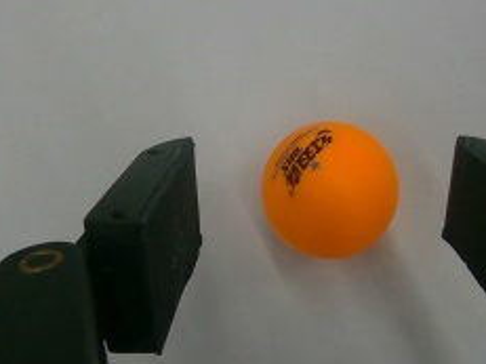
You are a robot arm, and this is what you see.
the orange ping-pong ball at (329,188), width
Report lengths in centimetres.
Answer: My estimate is 3.9 cm.
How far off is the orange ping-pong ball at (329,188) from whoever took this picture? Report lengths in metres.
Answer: The orange ping-pong ball at (329,188) sits about 0.122 m away.
